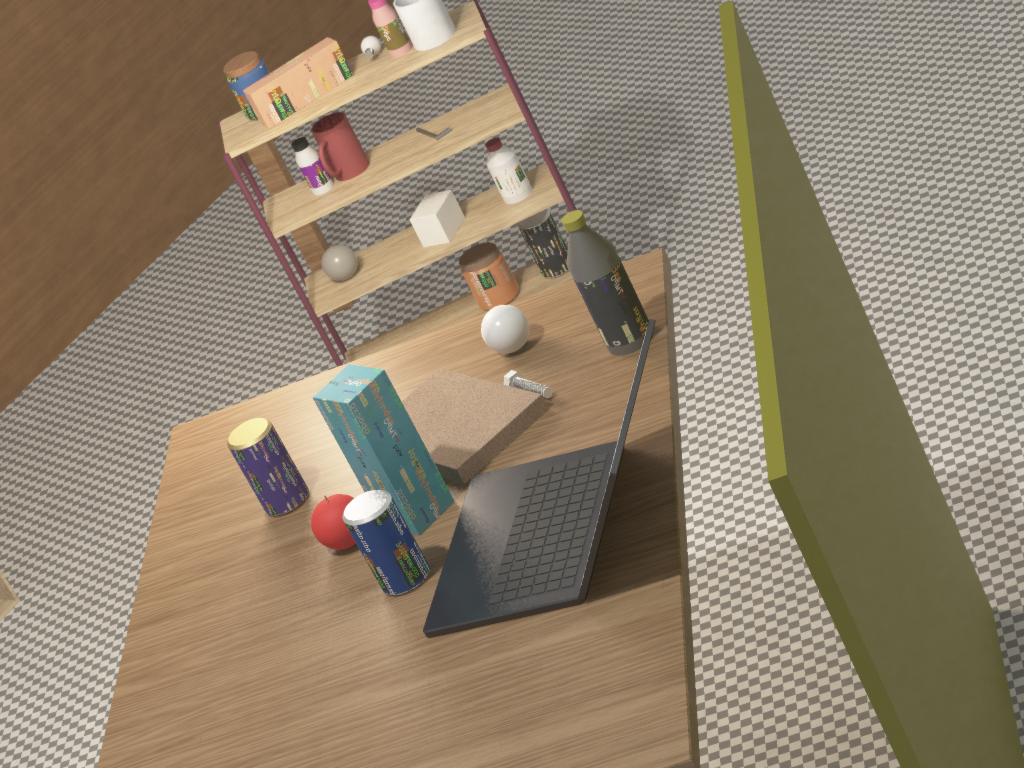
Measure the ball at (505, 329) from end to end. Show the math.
Physical size ~ 6.5 cm
Edge pixels: (481, 329), (529, 329)
Apparent size = 529 - 481 = 48 px
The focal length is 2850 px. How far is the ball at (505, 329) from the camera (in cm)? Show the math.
Depth = focal length * physical size / apparent size = 2850 * 6.5 / 48 = 385.9 cm
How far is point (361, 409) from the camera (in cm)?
354.4
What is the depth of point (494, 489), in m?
3.62
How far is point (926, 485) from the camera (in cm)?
403.4
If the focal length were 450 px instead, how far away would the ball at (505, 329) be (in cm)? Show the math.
Depth = focal length * physical size / apparent size = 450 * 6.5 / 48 = 60.9 cm
